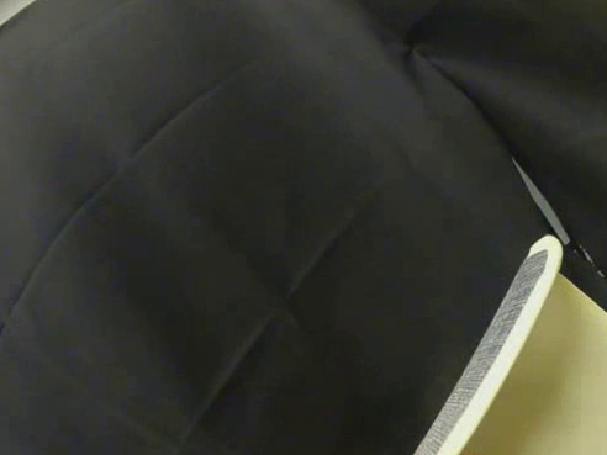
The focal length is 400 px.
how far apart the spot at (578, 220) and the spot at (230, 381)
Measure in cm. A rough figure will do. about 85 centimeters
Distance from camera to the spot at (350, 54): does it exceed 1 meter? nope
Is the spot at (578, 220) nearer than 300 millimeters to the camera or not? nope
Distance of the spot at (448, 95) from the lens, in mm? about 795 millimeters
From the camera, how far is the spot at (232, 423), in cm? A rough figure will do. about 66 centimeters
